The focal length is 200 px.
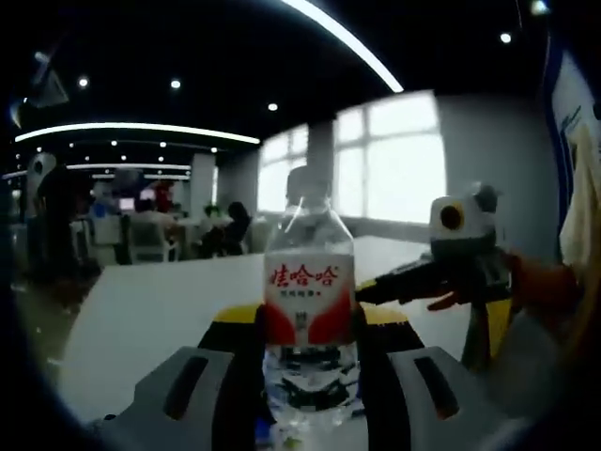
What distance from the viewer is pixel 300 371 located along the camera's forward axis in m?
0.083

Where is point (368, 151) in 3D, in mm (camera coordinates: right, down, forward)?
(854, -967, 2636)

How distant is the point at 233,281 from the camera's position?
2.466 feet

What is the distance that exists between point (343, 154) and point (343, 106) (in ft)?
2.770

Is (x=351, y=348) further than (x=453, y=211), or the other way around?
(x=453, y=211)

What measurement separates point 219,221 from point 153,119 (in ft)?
8.443

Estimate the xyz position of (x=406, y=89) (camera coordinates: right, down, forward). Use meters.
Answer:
(1.342, -1.785, 2.071)

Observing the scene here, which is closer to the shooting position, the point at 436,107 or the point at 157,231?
the point at 157,231

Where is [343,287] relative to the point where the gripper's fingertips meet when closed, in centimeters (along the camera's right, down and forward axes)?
(2.0, -1.6, -2.8)

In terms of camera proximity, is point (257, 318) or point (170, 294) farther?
point (170, 294)

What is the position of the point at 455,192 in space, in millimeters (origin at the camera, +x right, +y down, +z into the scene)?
(1674, -314, 1800)

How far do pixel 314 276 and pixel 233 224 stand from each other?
2.701 m

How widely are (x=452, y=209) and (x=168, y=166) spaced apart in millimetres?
6495

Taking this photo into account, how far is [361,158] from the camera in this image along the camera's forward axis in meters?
2.739

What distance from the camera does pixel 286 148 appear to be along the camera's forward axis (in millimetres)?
3934

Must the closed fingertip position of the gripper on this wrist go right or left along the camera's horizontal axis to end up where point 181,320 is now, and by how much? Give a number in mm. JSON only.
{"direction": "left", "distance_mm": 340}

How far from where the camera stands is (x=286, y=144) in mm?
3929

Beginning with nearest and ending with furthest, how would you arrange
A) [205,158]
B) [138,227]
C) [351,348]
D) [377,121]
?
[351,348], [138,227], [377,121], [205,158]

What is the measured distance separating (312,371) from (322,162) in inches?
131.04

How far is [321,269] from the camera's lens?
3.81 inches

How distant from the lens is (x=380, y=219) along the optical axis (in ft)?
8.416

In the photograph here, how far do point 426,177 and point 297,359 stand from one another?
251.3cm

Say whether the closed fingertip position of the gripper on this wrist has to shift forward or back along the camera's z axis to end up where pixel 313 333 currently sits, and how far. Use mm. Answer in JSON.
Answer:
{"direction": "back", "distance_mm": 37}

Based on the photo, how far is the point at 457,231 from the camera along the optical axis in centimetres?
15.9

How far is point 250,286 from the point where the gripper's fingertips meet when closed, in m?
0.669

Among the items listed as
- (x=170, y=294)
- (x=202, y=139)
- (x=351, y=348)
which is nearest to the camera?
(x=351, y=348)

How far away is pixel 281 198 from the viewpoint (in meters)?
4.090
